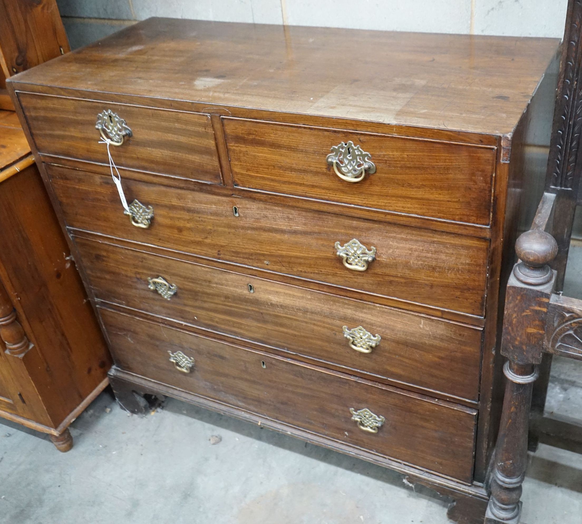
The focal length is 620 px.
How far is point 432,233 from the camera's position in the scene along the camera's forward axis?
3.67 feet

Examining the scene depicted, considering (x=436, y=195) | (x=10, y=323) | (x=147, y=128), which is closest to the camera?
(x=436, y=195)

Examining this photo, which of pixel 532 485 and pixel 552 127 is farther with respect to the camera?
pixel 532 485

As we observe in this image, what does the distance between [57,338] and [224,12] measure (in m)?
1.01

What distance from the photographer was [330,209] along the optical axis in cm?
118

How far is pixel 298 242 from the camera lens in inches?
50.3

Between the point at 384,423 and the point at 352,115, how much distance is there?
2.54ft

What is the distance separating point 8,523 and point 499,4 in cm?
180

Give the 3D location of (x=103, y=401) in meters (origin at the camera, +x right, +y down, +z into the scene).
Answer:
(-0.61, 0.46, 2.03)

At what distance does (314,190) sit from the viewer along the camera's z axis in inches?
46.3

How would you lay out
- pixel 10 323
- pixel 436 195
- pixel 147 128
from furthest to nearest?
1. pixel 10 323
2. pixel 147 128
3. pixel 436 195

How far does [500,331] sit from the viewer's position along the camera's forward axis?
48.6 inches

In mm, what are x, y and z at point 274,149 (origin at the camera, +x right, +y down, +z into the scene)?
(-31, -210, 1161)

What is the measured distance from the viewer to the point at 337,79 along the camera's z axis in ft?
3.97

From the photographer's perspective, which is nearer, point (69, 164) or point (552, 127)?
point (552, 127)

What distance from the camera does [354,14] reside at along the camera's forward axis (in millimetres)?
1532

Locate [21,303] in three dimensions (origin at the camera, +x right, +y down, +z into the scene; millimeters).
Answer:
(-694, 107, 1604)

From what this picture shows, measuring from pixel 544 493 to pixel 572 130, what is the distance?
0.96 metres

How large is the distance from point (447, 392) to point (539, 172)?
1.68 ft

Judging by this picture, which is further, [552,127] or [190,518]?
[190,518]

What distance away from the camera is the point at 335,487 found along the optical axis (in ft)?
5.56

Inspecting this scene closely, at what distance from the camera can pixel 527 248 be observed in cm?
93

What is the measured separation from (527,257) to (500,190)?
128 millimetres
